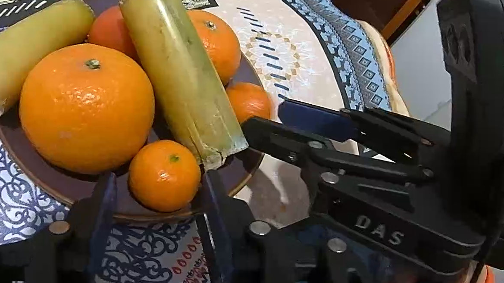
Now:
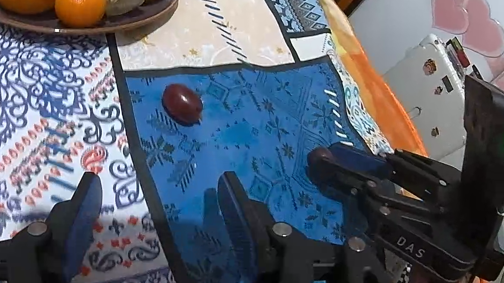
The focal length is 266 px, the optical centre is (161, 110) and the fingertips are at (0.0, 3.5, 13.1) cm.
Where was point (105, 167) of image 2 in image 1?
out of view
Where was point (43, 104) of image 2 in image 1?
out of view
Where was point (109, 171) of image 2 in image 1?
out of view
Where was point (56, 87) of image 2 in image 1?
out of view
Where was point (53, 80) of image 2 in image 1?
[135, 277]
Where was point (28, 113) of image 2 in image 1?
out of view
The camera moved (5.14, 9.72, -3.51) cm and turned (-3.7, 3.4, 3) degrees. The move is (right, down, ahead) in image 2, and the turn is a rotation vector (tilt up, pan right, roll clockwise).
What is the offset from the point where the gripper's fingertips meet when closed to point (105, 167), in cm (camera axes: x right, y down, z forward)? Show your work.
Same point in image 1: out of view, so can't triangulate
Depth by eye ≈ 13.7 cm
Right of the camera = (x − centre x) × depth ÷ focal length = (105 − 161) × 13.7 ÷ 266 = -2.9 cm
Down from the camera = (y − centre y) × depth ÷ focal length = (167 − 110) × 13.7 ÷ 266 = 2.9 cm
Offset = (right, down, depth) − fingertips = (-2.9, 2.9, 13.7) − (0.0, 3.5, 13.1) = (-2.9, -0.6, 0.6) cm
Between the fingers? maybe
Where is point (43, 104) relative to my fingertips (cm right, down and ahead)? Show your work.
Same point in image 1: out of view, so can't triangulate
Depth by eye ≈ 14.5 cm
Right of the camera ≈ -6.9 cm
Down from the camera ≈ -0.3 cm
Offset = (right, down, depth) − fingertips = (-6.9, -0.3, 14.5) − (0.0, 3.5, 13.1) = (-6.9, -3.8, 1.4) cm
Between the fingers? no
